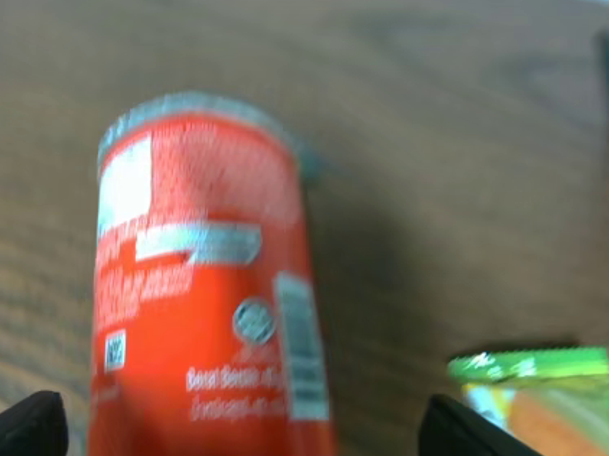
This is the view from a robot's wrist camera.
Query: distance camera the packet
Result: 16.7 centimeters
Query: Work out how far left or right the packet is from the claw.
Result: Right by 11.0 centimeters
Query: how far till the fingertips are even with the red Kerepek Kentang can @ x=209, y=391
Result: 0.9 centimeters
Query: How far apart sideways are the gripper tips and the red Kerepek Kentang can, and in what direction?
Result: Left by 0.6 centimeters
